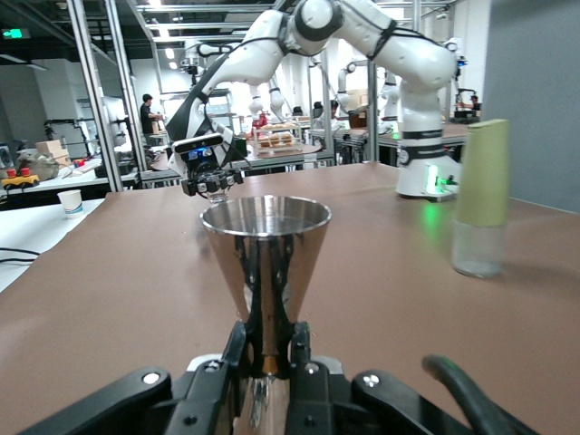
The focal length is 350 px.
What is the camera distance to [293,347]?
0.453 ft

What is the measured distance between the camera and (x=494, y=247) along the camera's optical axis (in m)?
0.539

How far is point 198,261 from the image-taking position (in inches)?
27.69

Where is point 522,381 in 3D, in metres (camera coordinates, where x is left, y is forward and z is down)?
(-0.229, 0.347, 0.160)

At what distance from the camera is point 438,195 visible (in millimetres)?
967

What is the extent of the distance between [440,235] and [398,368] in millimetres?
421

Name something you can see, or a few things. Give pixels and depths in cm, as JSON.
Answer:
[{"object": "jigger", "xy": [266, 263], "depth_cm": 11.2}]

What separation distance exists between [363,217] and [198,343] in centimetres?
56.5

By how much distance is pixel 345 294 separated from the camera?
21.08 inches

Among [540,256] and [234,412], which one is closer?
[234,412]

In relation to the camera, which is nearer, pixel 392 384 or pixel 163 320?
pixel 392 384

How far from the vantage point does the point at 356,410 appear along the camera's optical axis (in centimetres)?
10.6

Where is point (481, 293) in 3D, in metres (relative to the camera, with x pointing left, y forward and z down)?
(-0.274, 0.507, 0.104)

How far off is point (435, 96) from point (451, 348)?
745 millimetres

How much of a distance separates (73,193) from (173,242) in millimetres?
576

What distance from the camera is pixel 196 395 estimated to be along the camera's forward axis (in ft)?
0.329

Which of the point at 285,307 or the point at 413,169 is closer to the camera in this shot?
the point at 285,307

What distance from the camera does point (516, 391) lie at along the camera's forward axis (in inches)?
13.24
